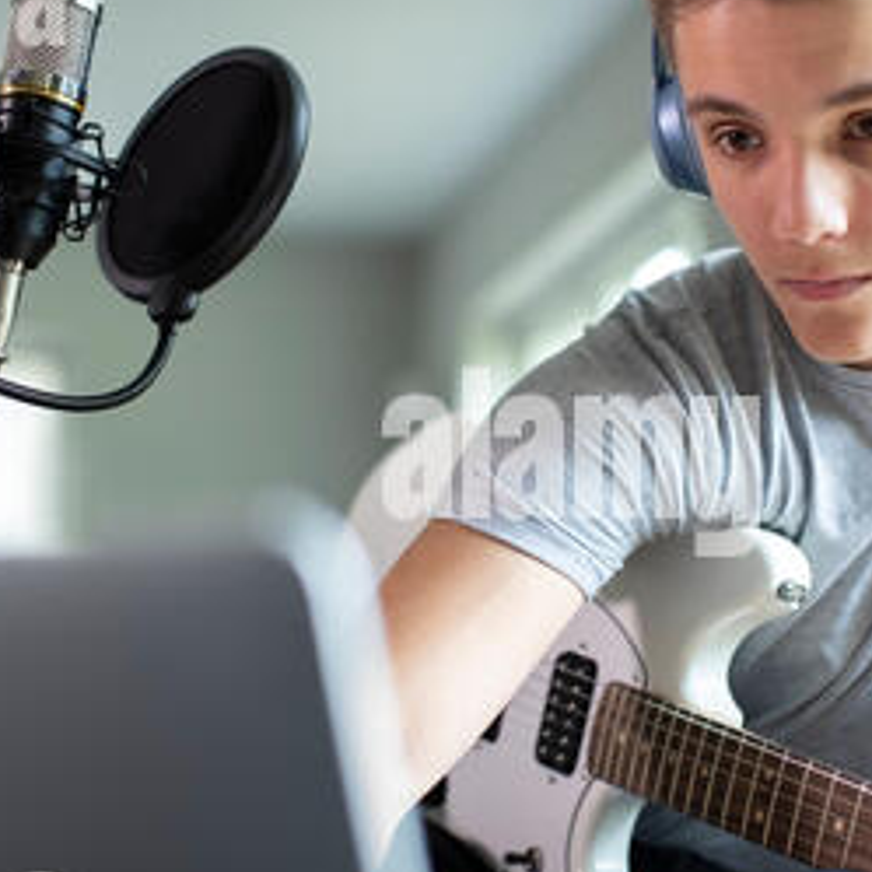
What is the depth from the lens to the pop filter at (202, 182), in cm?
77.8
